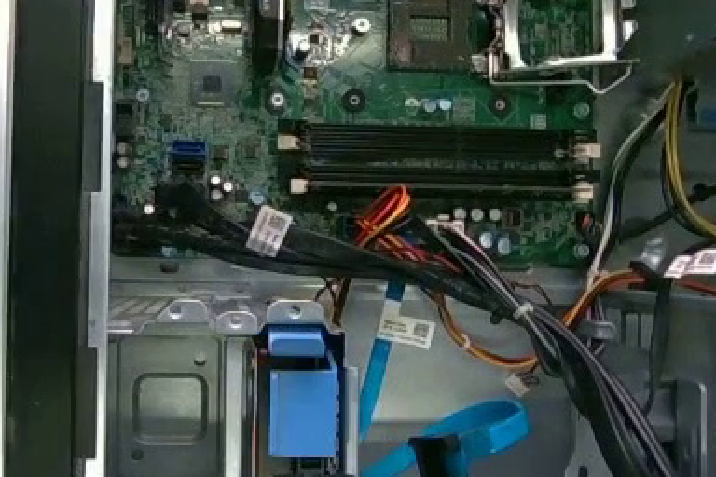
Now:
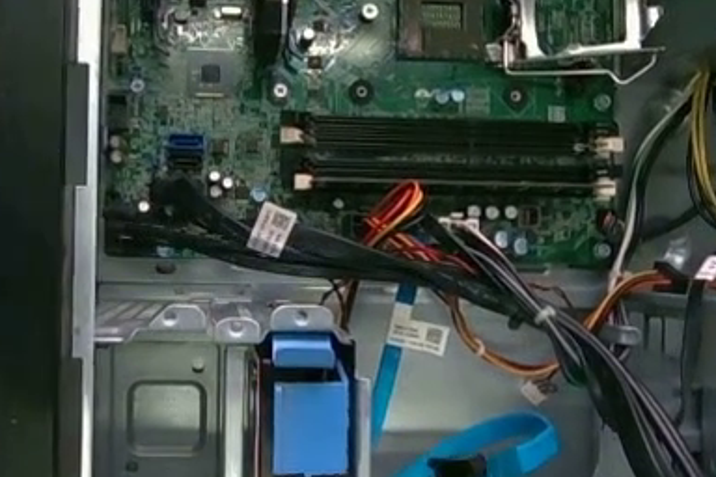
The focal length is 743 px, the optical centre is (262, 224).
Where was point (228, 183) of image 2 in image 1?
[228, 187]
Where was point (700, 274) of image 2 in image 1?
[668, 273]
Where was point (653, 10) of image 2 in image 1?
[628, 24]
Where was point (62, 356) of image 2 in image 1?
[79, 345]
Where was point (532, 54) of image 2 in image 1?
[515, 65]
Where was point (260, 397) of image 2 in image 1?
[257, 385]
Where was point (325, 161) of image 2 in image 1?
[320, 166]
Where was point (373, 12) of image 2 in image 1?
[366, 25]
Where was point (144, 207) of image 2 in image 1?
[149, 210]
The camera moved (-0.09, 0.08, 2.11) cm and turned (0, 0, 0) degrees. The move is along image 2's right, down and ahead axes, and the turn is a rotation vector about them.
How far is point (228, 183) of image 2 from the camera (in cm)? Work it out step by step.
In image 1: (228, 187)
Lens distortion: small
Without the rotation = (228, 187) rotated by (0, 0, 0) degrees = (228, 187)
Parallax in y = 187 - 183 = 4 px, too small to triangulate
Depth: about 33.6 cm
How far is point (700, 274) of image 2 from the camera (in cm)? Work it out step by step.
In image 1: (668, 273)
Lens distortion: small
Without the rotation = (668, 273) rotated by (0, 0, 0) degrees = (668, 273)
Parallax in x = 668 - 700 = -32 px
Pixels from centre = 668 - 262 = 406 px
Depth = (focal length * move right - pixels from centre * move ahead) / parallax = (743 * (-0.09) - 406 * 2.11) / (-32) = (-66.87 - 856.66) / (-32) = -923.53 / (-32) = 28.9 cm
